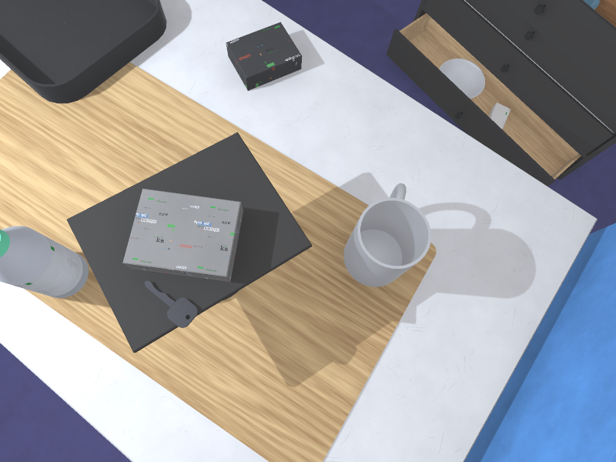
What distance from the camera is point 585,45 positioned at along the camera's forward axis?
114.2 centimetres

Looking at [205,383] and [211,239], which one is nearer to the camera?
[211,239]

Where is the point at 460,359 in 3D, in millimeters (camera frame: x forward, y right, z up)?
(492, 180, -152)

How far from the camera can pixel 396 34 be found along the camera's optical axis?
1619 mm

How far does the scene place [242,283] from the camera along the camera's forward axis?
0.380m

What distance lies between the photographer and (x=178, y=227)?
0.367 meters

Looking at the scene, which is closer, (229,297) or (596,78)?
(229,297)

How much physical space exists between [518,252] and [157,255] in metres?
0.440

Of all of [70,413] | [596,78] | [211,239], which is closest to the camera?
[211,239]

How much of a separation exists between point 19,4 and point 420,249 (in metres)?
0.664

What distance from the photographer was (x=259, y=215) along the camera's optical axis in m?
0.401

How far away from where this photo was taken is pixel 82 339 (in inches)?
18.70

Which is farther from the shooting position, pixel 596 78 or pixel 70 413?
pixel 70 413

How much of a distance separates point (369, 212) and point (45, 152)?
426mm

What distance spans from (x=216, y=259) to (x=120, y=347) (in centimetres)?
20.6

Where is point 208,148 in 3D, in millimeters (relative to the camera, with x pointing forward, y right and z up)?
(420, -101, 84)

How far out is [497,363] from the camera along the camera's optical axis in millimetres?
494

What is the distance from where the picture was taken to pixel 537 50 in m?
1.361

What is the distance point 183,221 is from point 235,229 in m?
0.046

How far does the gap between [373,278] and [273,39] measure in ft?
1.191

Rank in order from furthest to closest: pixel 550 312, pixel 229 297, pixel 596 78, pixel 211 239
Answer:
pixel 596 78
pixel 550 312
pixel 229 297
pixel 211 239

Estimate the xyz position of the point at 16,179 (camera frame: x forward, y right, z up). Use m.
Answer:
(0.527, -0.369, 0.065)

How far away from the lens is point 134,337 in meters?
0.360
